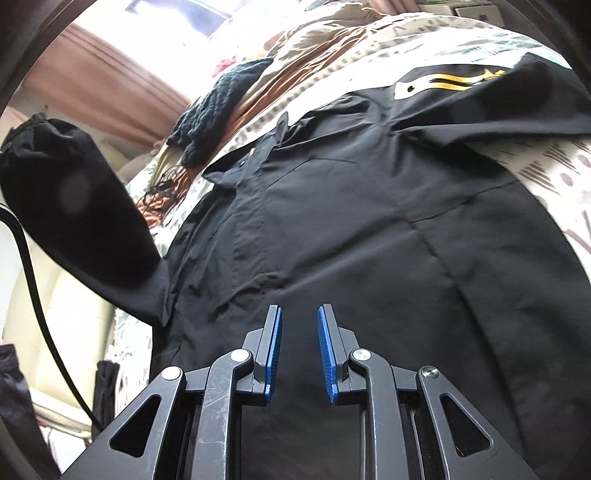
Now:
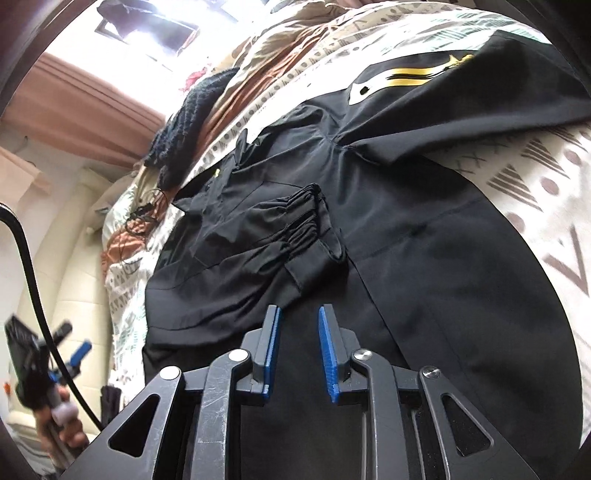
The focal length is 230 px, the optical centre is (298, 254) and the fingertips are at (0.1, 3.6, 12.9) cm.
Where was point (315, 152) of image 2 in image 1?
[366, 134]
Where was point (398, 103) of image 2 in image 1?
[446, 101]
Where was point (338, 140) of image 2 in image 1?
[390, 126]
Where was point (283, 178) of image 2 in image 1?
[332, 155]
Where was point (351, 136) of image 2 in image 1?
[403, 123]
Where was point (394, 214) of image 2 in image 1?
[447, 187]
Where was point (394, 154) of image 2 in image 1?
[447, 139]
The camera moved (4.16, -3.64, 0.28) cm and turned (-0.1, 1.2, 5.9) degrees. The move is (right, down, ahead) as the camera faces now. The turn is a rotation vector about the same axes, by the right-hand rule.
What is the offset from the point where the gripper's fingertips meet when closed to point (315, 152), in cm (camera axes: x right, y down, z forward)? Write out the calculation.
Same point in image 1: (366, 134)
Lens distortion: too large to triangulate
Depth ≈ 23.2 cm
Right of the camera ≈ 1.9 cm
Down from the camera ≈ -11.1 cm
Offset = (right, down, depth) - fingertips = (1.9, -11.1, 23.2) - (0.1, 3.6, 12.9) = (1.8, -14.7, 10.3) cm
Would closing now pinch that exact spot? no
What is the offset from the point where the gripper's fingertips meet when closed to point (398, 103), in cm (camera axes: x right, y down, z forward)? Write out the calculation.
Same point in image 1: (446, 101)
Lens distortion: too large to triangulate
Depth ≈ 16.1 cm
Right of the camera ≈ 9.2 cm
Down from the camera ≈ -13.8 cm
Offset = (right, down, depth) - fingertips = (9.2, -13.8, 16.1) - (0.1, 3.6, 12.9) = (9.1, -17.4, 3.2) cm
Would closing now pinch that exact spot? no
